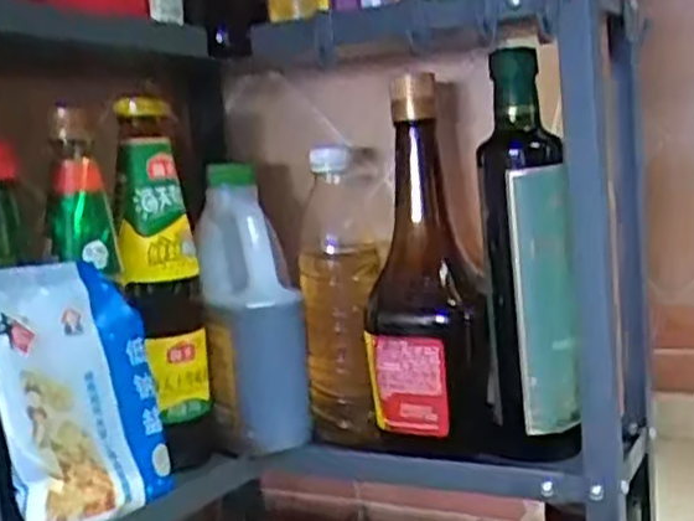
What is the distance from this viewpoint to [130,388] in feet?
1.89

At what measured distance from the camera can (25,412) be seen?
1.697 ft

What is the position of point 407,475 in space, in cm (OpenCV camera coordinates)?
(4.1, 14.8, 62.2)

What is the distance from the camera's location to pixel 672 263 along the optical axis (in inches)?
47.57

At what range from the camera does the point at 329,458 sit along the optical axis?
65.5 centimetres

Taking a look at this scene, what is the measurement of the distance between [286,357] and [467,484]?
0.17m

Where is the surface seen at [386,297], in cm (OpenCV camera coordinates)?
(2.8, 2.6, 64.6)

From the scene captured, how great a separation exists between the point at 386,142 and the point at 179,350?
0.827ft

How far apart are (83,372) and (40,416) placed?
42 millimetres

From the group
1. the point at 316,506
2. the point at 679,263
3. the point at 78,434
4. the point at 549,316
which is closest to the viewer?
the point at 78,434

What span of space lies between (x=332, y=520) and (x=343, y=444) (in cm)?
14.6

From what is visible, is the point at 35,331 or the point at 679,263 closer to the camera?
the point at 35,331

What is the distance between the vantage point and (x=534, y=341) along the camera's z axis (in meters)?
0.62

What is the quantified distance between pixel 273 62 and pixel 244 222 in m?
0.15

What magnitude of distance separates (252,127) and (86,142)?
24.3 centimetres

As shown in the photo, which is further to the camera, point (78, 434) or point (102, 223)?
point (102, 223)

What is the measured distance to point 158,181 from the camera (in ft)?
2.21

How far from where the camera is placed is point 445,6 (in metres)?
0.62

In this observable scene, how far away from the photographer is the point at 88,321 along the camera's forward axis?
1.862ft

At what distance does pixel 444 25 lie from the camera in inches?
25.27

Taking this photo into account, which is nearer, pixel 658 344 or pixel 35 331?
pixel 35 331

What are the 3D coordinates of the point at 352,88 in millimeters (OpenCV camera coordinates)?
(5, -142, 746)

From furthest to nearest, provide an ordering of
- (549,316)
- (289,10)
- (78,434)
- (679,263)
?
1. (679,263)
2. (289,10)
3. (549,316)
4. (78,434)
